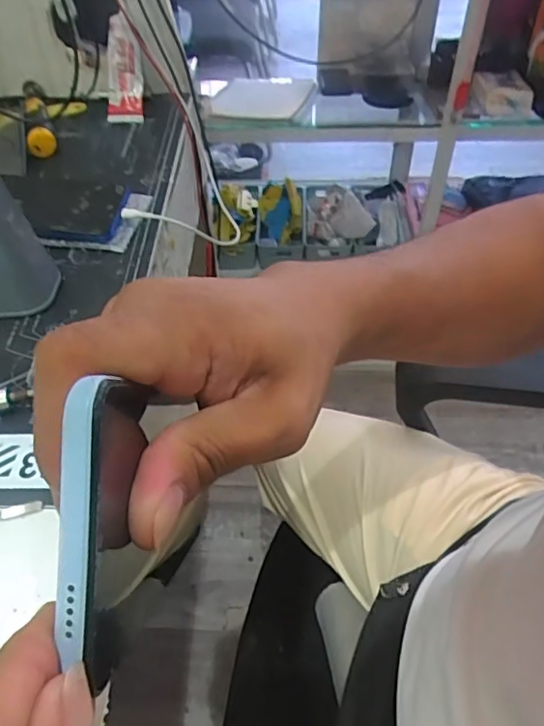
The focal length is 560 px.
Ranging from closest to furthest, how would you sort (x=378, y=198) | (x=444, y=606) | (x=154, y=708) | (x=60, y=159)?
(x=444, y=606)
(x=60, y=159)
(x=154, y=708)
(x=378, y=198)

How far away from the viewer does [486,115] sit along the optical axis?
1023 mm

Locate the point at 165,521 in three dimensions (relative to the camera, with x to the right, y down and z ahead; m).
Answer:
(-0.029, 0.043, 0.149)

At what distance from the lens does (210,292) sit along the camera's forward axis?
0.179 m

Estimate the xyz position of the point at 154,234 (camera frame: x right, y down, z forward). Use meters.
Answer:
(-0.113, -0.123, 0.535)

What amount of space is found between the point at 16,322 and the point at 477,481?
0.422m

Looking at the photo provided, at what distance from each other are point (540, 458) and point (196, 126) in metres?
1.033

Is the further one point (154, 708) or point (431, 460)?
point (154, 708)

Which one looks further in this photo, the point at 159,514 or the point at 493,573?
the point at 493,573

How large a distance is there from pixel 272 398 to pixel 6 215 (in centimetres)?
33.0

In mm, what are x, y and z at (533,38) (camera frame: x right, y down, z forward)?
(509, -631, 1108)

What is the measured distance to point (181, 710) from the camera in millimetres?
943

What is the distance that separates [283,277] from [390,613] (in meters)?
0.300

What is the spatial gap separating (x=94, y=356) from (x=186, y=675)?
3.288 feet

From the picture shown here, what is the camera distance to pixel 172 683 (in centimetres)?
96.0

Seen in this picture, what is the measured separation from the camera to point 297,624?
1.915ft

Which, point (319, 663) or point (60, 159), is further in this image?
point (60, 159)

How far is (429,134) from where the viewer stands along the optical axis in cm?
102.5

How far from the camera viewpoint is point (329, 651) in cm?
54.9

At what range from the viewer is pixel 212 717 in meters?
0.941

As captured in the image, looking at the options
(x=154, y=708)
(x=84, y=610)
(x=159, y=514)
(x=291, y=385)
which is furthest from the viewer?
(x=154, y=708)

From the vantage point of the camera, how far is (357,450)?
58.3 cm

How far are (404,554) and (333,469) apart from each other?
124 mm
